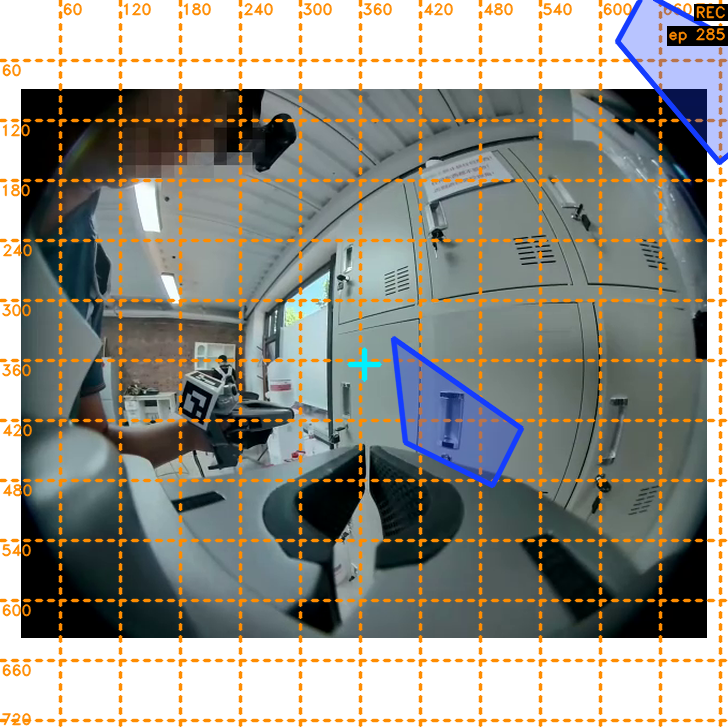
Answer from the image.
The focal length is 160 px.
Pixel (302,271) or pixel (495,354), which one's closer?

Pixel (495,354).

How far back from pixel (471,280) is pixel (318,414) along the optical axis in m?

Pixel (318,414) is 1.81 m farther back.

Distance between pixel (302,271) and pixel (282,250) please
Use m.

Somewhere around 0.51 m.

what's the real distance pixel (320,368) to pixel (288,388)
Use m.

Looks like 0.57 m.

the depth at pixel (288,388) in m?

Roughly 1.50 m.

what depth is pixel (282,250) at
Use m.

1.99 m or so.

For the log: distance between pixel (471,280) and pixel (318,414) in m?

My estimate is 2.17 m.

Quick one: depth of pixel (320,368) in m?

I'd estimate 2.00 m.

